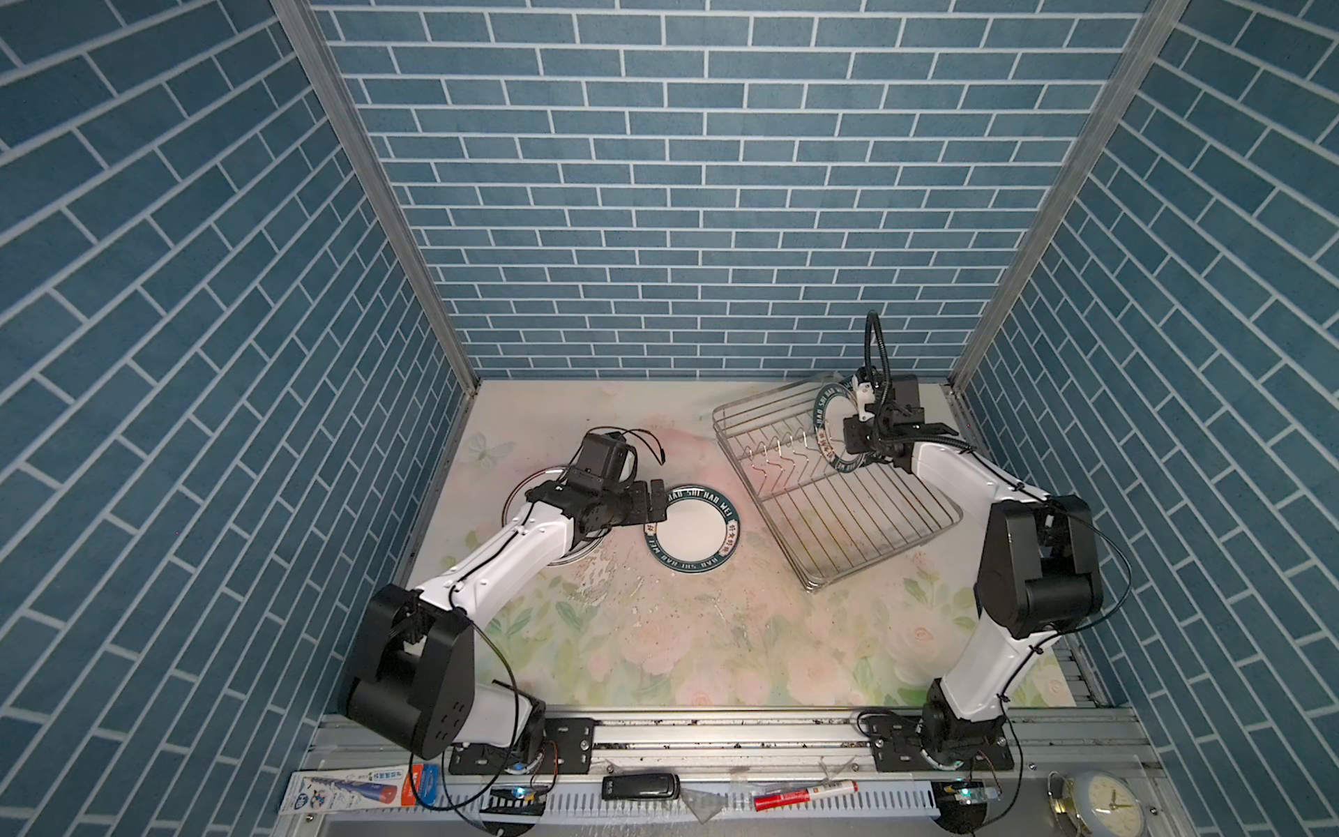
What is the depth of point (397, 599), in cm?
44.2
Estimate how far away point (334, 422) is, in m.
0.803
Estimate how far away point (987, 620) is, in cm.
54.0
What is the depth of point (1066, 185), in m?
0.890
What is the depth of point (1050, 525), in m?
0.544
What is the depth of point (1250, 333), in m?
0.613
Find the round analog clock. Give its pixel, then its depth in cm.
(1106, 797), 68.1 cm
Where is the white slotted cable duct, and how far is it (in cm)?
(900, 798), 71.9 cm
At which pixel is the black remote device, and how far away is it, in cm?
(621, 785), 68.1 cm
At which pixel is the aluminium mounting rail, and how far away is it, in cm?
(1052, 744), 76.8 cm
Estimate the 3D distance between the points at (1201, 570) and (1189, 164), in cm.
54.0
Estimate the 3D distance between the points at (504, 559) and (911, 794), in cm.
65.8
